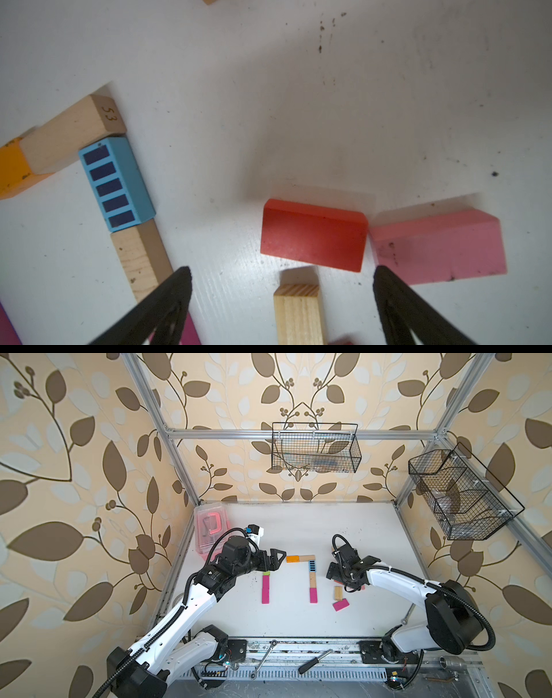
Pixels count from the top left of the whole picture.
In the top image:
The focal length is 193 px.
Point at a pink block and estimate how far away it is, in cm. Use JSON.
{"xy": [438, 248], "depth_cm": 10.5}
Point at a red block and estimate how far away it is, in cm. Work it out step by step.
Pixel: (314, 235)
Opposite edges: (262, 225), (365, 243)
Span in the image = sqrt((365 - 262)^2 + (243 - 225)^2) = 105 px
True span ≈ 6.1 cm
Distance = focal length * true span / span in the image = 193 * 6.1 / 105 = 11.2 cm
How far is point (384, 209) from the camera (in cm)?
12.6
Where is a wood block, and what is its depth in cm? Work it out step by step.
Pixel: (297, 294)
Opposite edges: (275, 317), (322, 312)
Span in the image = sqrt((322 - 275)^2 + (317 - 312)^2) = 47 px
True span ≈ 3.2 cm
Distance = focal length * true span / span in the image = 193 * 3.2 / 47 = 13.1 cm
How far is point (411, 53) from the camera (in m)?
0.11
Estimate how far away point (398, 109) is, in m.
0.12
